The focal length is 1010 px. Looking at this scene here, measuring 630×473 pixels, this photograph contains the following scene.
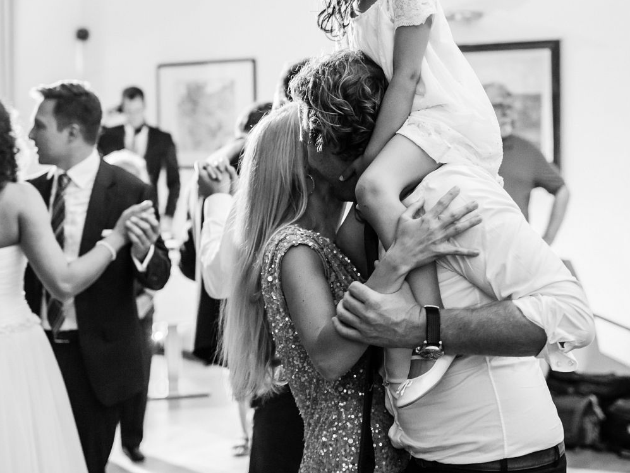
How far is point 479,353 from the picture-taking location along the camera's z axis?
1667mm

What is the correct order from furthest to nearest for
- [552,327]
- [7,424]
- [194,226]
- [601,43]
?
[601,43] > [194,226] > [7,424] > [552,327]

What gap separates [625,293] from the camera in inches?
244

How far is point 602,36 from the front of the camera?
611cm

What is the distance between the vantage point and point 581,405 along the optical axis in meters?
5.70

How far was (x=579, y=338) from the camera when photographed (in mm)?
1672

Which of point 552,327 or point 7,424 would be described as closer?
point 552,327

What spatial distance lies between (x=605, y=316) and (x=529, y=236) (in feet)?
15.8

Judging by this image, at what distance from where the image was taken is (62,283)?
3.05 m

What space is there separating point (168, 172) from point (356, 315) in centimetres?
627

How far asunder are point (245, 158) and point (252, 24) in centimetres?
577

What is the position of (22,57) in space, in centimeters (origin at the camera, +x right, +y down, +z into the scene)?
(-226, -138, 768)

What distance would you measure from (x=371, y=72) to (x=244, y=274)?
0.50m

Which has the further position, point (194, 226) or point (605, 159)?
point (605, 159)

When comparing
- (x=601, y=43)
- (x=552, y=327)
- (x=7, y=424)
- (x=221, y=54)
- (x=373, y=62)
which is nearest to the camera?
(x=552, y=327)

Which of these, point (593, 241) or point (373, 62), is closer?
point (373, 62)

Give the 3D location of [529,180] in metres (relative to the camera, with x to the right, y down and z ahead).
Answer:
(1.18, -0.31, 5.56)

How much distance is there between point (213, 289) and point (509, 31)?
155 inches

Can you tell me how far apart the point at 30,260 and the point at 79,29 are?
219 inches

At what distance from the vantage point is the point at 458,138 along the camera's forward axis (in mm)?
2310

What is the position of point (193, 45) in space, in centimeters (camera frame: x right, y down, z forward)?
(-98, -154, 808)

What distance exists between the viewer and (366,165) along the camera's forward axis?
2045 millimetres

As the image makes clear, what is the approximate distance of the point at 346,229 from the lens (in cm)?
202
